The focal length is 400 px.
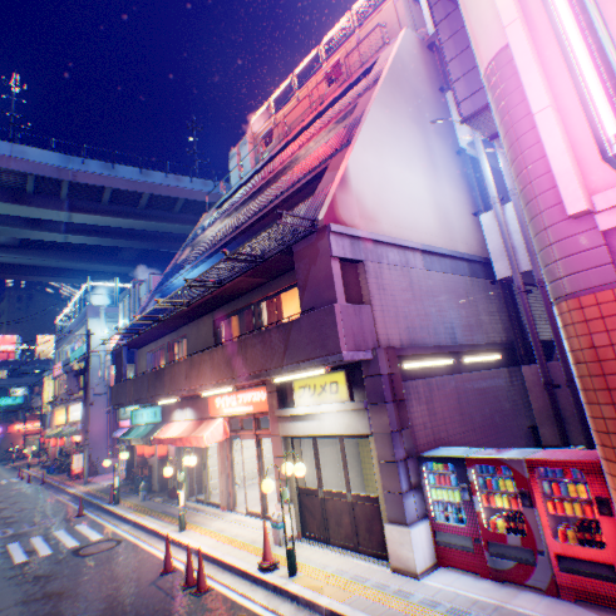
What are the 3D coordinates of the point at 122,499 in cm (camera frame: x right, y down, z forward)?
(-872, 890, 1957)

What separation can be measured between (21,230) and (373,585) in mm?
45586

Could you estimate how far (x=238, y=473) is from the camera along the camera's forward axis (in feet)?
63.9

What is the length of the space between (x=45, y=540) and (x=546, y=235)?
18.7 metres

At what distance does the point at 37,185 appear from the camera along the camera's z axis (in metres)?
35.2

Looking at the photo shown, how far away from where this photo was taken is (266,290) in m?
13.2

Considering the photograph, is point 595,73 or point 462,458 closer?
point 595,73

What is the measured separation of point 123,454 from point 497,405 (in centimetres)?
1631

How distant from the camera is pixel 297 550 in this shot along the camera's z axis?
10.4 m

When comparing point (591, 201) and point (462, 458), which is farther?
point (462, 458)

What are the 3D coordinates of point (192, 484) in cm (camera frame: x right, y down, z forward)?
(-508, 768, 1832)

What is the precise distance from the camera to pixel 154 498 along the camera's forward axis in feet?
62.0

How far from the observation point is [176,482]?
1921 centimetres

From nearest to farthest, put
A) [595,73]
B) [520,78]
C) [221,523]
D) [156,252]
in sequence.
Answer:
[595,73], [520,78], [221,523], [156,252]

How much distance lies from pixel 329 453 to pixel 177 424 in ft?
24.8

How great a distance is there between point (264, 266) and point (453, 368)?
5903 millimetres

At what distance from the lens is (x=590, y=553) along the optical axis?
6467 mm

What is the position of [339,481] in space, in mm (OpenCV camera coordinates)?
(949, 5198, 12697)

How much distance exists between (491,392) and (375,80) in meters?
10.9

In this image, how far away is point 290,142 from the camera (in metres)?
20.8

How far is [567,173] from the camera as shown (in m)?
5.79

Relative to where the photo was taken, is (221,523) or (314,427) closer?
(314,427)

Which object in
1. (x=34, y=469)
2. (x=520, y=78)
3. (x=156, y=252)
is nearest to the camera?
(x=520, y=78)
